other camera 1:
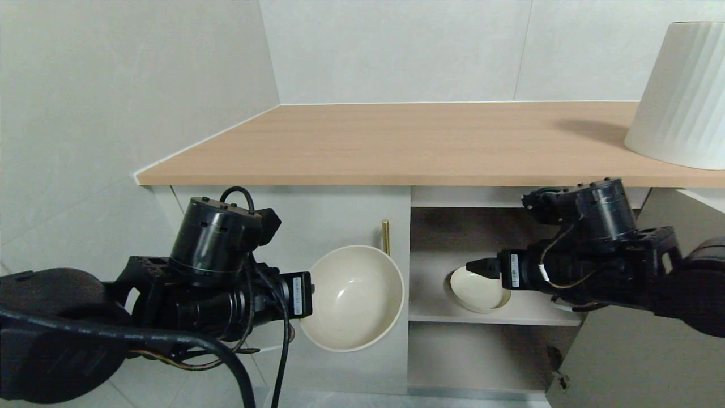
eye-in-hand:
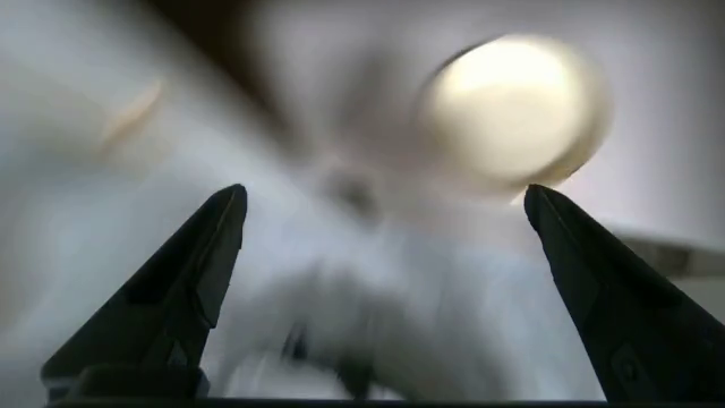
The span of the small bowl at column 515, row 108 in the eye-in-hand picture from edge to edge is 0.154 m.
